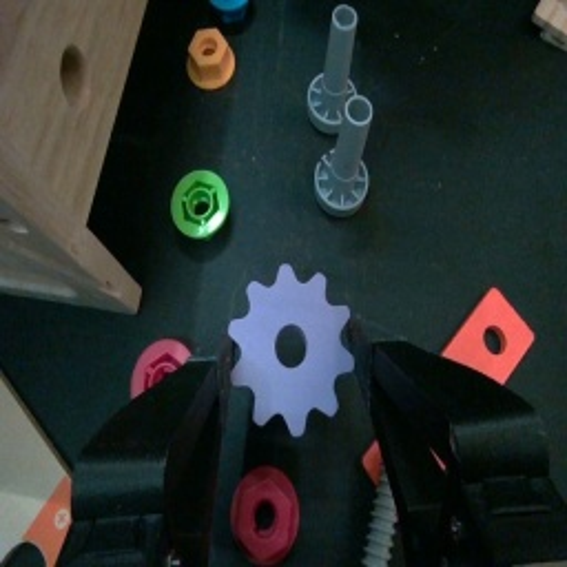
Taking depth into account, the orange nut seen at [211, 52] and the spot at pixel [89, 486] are 23.8 centimeters apart.
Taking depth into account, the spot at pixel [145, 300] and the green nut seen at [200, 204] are 5.4 centimeters apart.
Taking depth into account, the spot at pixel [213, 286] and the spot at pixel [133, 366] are 5.5 centimeters apart.
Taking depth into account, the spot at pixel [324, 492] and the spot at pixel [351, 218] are 12.2 centimeters apart.
